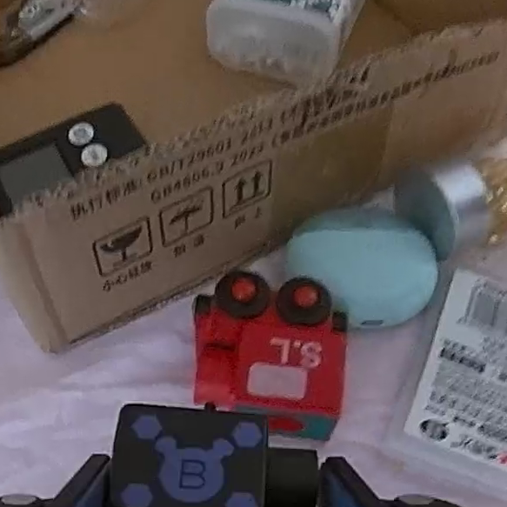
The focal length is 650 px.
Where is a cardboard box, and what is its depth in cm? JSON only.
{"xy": [432, 71], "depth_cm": 22.5}
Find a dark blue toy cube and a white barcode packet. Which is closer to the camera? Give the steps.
Dark blue toy cube: at (185, 468), depth ≈ 13.6 cm
White barcode packet: at (470, 416), depth ≈ 21.1 cm
Comparison: 13.6 < 21.1
Closer: dark blue toy cube
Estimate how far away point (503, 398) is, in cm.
21.5
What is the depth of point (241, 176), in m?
0.213
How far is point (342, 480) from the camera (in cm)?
12.7
